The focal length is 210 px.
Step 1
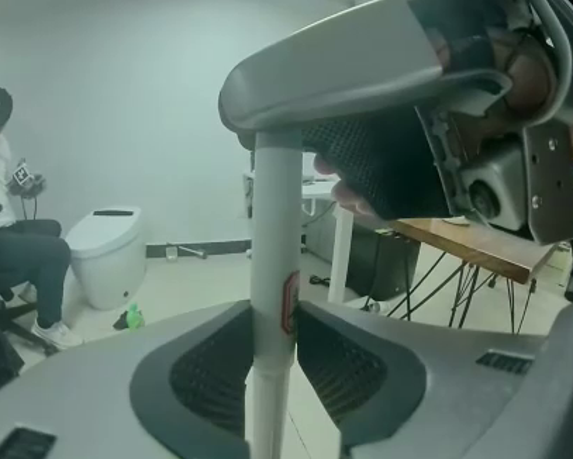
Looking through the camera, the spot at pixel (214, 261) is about 1.79 meters away.
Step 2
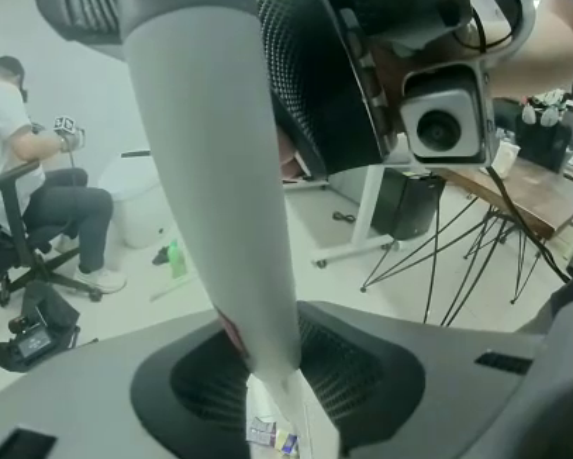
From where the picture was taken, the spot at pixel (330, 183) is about 2.05 meters away.
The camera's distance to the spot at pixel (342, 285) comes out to 1.12 meters.
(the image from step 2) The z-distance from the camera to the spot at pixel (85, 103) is 1.07 meters.
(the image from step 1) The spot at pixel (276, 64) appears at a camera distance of 0.08 meters.
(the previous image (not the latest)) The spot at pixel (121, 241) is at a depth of 1.01 meters.
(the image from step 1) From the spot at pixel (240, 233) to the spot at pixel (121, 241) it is 1.04 meters.
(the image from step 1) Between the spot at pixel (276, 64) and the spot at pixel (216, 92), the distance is 1.83 meters.
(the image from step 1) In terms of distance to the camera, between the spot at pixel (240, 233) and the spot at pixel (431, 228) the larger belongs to the spot at pixel (240, 233).
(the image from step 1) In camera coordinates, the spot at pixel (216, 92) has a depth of 1.46 meters.
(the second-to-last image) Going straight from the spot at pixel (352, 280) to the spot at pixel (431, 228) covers 1.07 meters.
